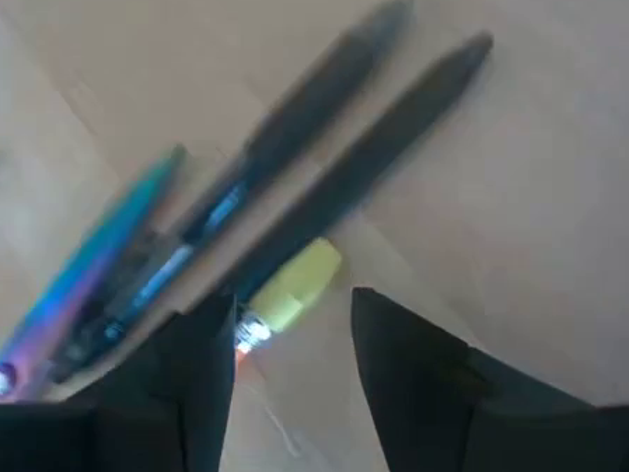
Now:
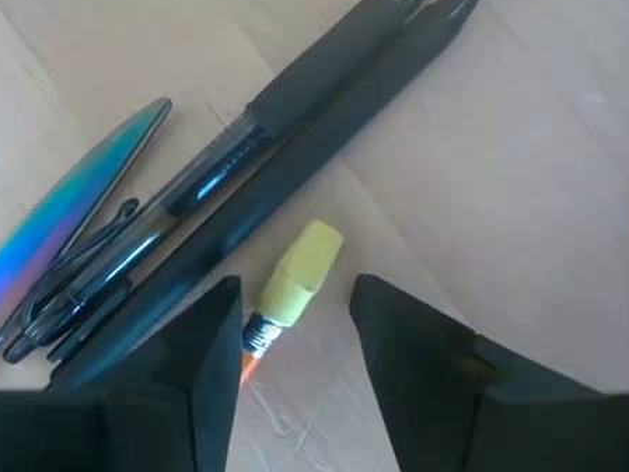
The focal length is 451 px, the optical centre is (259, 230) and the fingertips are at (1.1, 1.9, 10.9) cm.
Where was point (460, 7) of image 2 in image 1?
[469, 61]
